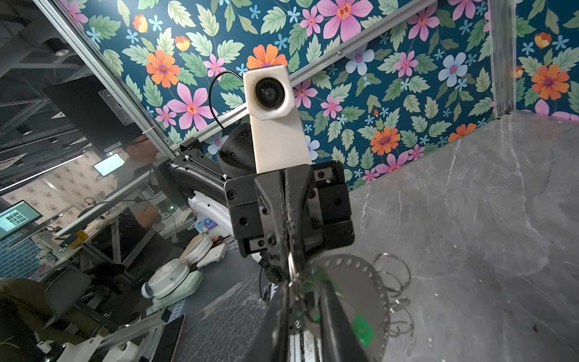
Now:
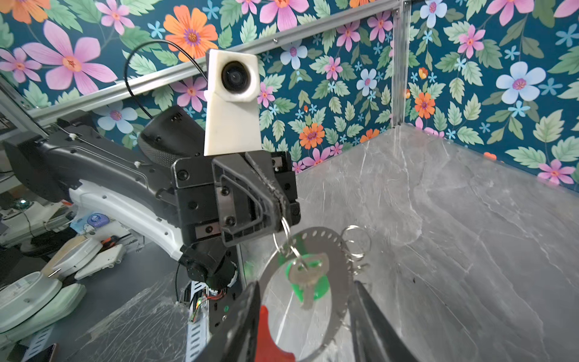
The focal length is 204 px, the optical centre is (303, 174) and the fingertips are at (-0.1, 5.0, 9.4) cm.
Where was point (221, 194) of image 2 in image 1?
[262, 213]
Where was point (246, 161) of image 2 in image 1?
[283, 180]
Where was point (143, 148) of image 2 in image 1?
[220, 163]
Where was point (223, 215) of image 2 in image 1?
[266, 233]
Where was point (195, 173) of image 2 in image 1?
[241, 192]
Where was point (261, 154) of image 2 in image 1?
[300, 170]
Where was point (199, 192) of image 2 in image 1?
[248, 209]
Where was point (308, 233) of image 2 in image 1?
[331, 261]
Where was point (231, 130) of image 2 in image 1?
[276, 146]
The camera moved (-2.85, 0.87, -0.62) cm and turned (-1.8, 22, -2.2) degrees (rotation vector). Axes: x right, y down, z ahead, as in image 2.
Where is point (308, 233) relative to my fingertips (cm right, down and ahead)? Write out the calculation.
Same point in image 1: (331, 261)
Lens distortion: small
Without the rotation = (331, 261) rotated by (1.8, -22, 2.2) degrees = (248, 255)
Parallax in x = 248 - 308 = -60 px
Pixels from centre = 248 - 303 = -55 px
Depth = (focal length · move right - pixels from centre · move ahead) / parallax = (204 · (-2.85) - (-55) · (-0.62)) / (-60) = (-581.4 - 34.1) / (-60) = -615.5 / (-60) = 10.3 cm
Right of the camera ≈ 0.3 cm
Down from the camera ≈ 2.7 cm
Offset = (right, down, depth) - fingertips = (0.3, 2.7, 10.3) - (-0.1, 5.0, 9.4) = (0.4, -2.3, 0.9) cm
Between the fingers? no
